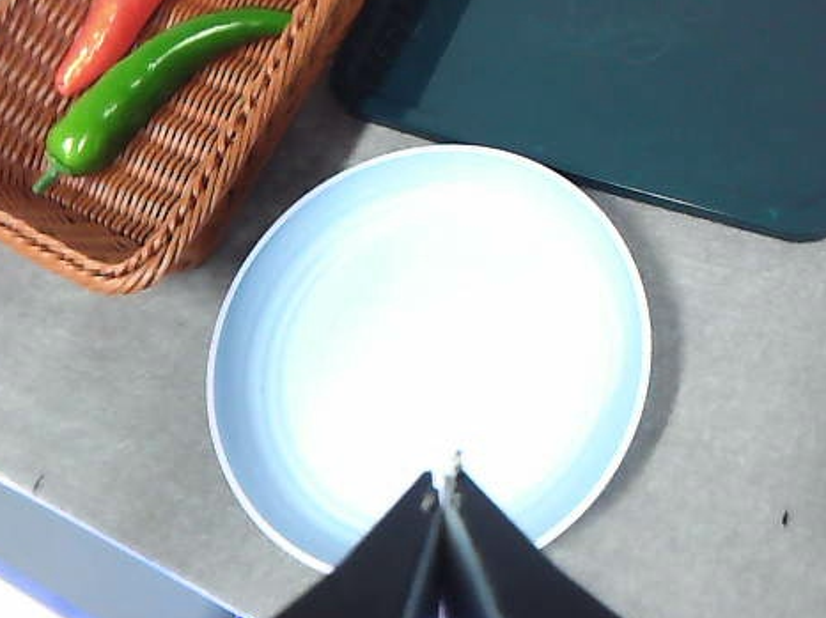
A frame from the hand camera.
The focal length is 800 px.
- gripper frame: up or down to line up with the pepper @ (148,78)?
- up
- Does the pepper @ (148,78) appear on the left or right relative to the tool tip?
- left
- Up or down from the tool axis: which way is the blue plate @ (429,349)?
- down
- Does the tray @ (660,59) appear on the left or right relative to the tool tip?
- right
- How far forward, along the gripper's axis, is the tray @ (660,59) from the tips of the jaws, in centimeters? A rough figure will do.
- 29 cm
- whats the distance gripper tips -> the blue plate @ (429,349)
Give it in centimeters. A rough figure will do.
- 24 cm
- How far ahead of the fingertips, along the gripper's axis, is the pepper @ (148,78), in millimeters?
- 341 mm
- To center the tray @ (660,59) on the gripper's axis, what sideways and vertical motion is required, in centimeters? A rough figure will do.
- right: 10 cm, then up: 6 cm
